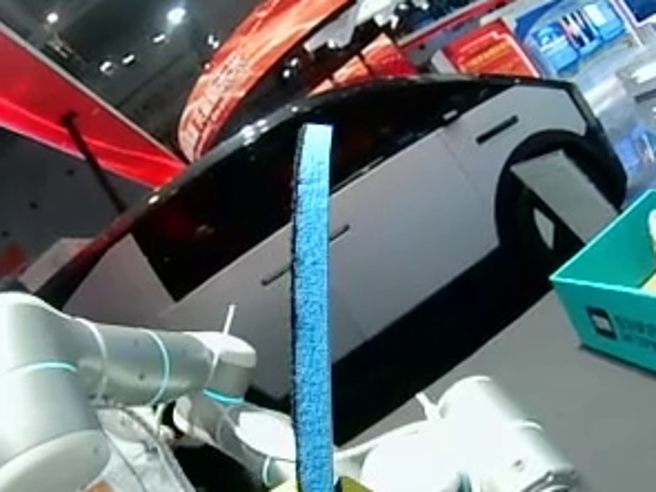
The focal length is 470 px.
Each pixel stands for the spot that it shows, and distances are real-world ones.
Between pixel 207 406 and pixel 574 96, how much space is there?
10.244ft

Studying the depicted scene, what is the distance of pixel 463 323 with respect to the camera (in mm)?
2712

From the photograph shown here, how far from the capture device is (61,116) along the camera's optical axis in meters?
5.810

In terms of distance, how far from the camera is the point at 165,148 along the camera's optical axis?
624.8 cm

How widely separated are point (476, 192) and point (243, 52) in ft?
15.082

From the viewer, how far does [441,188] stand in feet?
8.900

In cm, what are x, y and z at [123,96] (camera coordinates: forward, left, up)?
(601.0, 284.4, 218.1)

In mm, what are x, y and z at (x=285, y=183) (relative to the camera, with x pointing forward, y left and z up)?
(2685, 240, 360)

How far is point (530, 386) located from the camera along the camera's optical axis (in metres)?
0.725

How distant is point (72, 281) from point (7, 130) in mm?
4519

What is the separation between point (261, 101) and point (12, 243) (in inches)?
156.75

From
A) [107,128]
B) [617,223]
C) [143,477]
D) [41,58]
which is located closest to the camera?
[617,223]

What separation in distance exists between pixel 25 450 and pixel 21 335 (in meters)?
0.103

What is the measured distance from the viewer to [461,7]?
655.7 centimetres

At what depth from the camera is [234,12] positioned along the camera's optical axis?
20.342 ft

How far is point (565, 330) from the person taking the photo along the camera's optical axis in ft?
2.646

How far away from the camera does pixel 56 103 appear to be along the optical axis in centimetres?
552.3

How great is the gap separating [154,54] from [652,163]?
6.551 metres

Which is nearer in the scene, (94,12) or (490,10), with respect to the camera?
(94,12)

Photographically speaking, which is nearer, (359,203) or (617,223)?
(617,223)

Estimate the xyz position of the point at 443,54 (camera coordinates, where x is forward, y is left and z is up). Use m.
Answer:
(6.237, -1.630, 2.771)

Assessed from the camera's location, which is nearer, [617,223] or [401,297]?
[617,223]

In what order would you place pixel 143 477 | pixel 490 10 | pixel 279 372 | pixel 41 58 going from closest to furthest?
pixel 143 477, pixel 279 372, pixel 41 58, pixel 490 10
